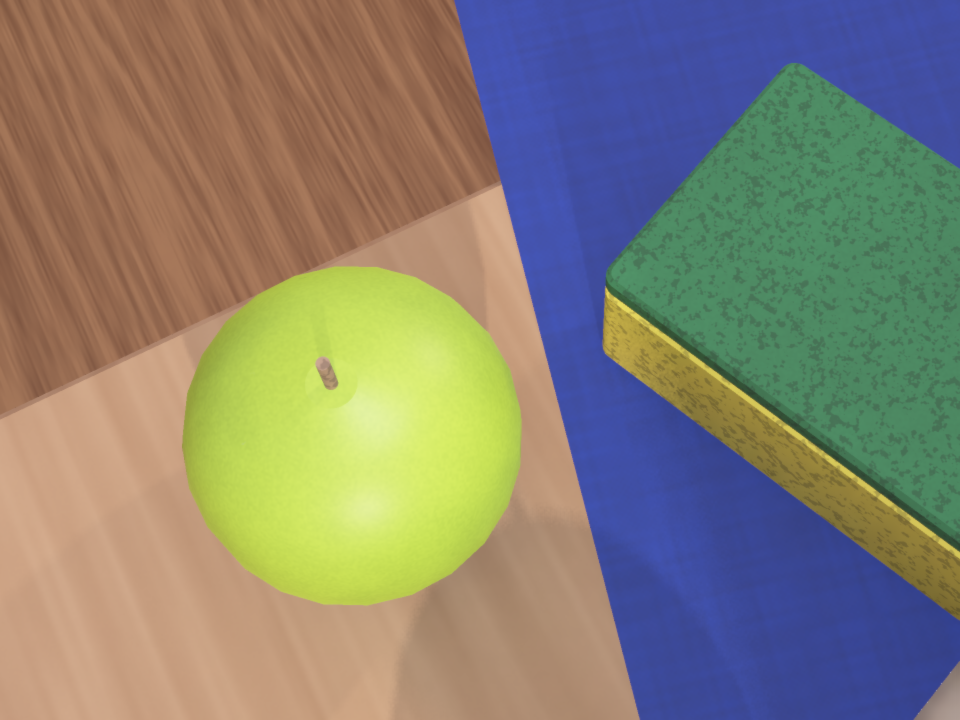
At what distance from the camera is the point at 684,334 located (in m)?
0.295

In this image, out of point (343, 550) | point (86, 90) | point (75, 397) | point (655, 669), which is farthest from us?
point (86, 90)

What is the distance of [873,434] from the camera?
0.286 metres

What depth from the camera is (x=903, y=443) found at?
0.285m

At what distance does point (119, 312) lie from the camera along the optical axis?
1259 mm

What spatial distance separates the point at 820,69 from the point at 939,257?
0.078 metres

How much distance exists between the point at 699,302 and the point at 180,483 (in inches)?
4.59

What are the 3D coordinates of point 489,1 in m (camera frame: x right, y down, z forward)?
(0.002, -0.084, 0.369)

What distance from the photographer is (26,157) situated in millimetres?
1312

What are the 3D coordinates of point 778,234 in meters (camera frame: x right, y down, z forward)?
(0.057, -0.024, 0.300)

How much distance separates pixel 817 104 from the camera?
1.016 feet

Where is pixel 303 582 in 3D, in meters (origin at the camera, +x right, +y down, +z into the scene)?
(-0.032, 0.040, 0.286)

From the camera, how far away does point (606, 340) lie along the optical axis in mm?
328

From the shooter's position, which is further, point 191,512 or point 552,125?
point 552,125

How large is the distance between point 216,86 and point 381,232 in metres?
0.198

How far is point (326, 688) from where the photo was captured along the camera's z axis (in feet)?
1.038

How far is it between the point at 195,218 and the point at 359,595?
3.381 ft

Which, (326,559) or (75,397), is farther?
(75,397)

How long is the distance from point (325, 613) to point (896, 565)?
0.376ft

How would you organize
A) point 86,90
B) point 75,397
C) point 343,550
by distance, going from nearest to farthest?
1. point 343,550
2. point 75,397
3. point 86,90

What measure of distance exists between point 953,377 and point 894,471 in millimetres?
21

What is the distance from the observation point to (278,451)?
0.899 ft

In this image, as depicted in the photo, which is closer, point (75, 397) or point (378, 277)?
point (378, 277)
